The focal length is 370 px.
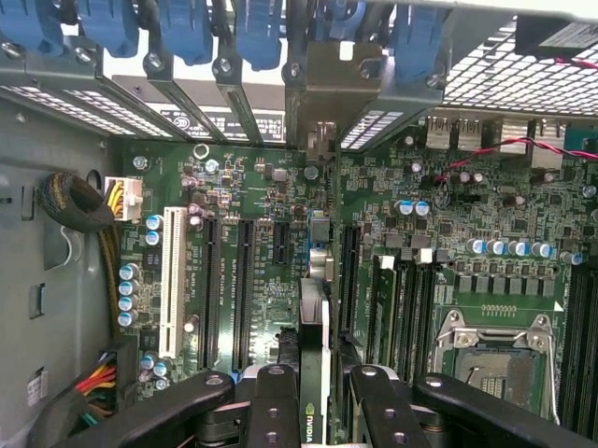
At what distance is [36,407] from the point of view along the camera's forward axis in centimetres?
16.2

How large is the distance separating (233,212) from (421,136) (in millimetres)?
118

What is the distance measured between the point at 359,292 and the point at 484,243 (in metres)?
0.081

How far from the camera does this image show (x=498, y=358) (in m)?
0.226

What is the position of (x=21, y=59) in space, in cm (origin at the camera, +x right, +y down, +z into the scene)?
(-8.0, -4.9, 10.4)

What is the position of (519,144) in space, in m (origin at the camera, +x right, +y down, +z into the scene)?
(0.116, -0.044, 0.191)

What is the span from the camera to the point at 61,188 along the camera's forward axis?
15.4 cm

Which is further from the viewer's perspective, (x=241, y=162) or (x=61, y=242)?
(x=241, y=162)

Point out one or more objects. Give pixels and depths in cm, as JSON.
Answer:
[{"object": "motherboard", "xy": [448, 234], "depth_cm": 22.1}]

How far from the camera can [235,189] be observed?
217 mm

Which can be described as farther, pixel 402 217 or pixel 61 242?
pixel 402 217

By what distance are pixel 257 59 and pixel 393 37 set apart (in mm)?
37

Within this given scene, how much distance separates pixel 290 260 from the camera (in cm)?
22.0

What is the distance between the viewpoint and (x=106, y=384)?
0.624 feet

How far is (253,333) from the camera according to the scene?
0.221 metres

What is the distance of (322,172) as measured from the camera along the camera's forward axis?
0.711 ft

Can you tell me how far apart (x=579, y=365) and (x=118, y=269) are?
0.289 m

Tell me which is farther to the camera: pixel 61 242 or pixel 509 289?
pixel 509 289
